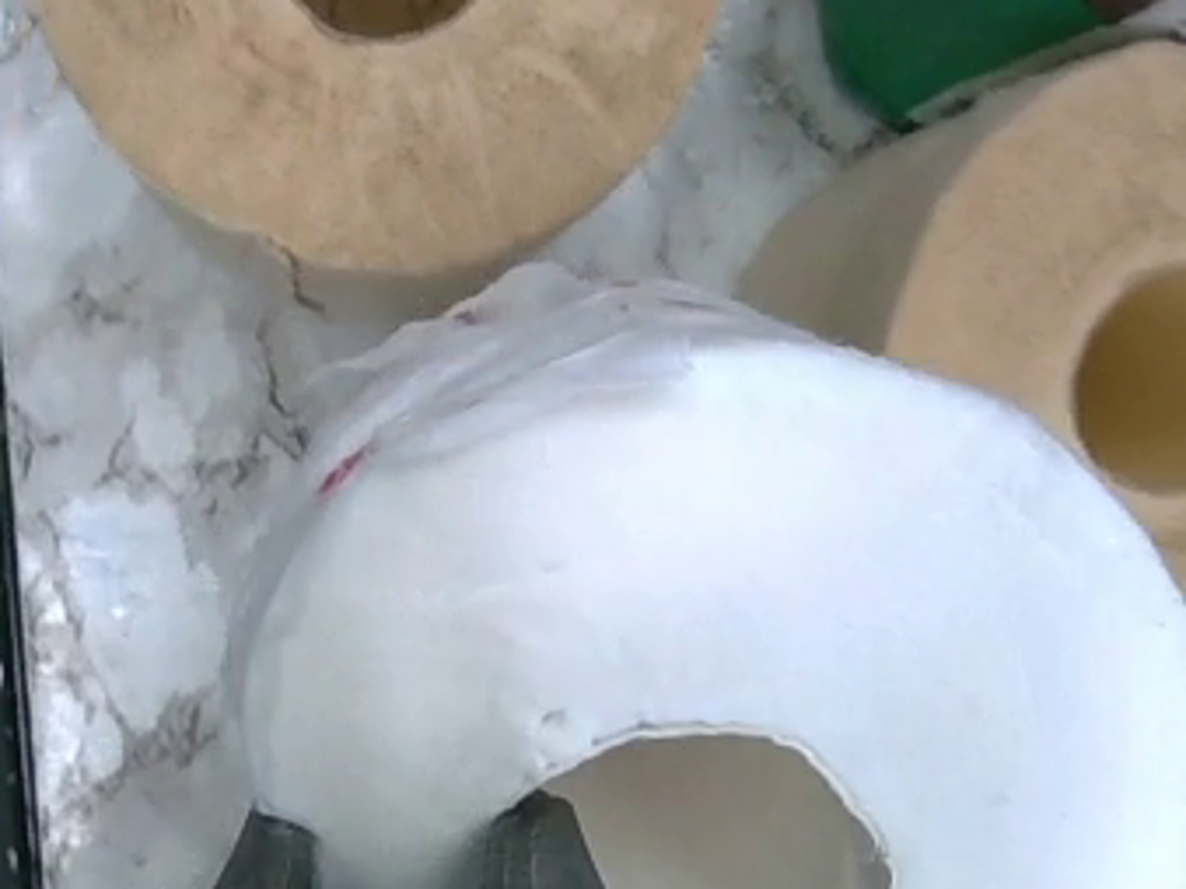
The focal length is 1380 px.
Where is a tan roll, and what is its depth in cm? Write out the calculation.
Position in the image: (281, 26)
Endpoints: (47, 36), (704, 36)
Size in pixels = 704 - 47 = 657 px
Physical size ≈ 10.4 cm
Distance from the camera = focal length × physical size / size in pixels = 1380 × 10.4 / 657 = 21.8 cm
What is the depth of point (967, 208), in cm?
23.3
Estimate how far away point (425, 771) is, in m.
0.134
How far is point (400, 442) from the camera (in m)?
0.132
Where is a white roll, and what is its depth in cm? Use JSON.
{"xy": [662, 558], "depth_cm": 13.0}
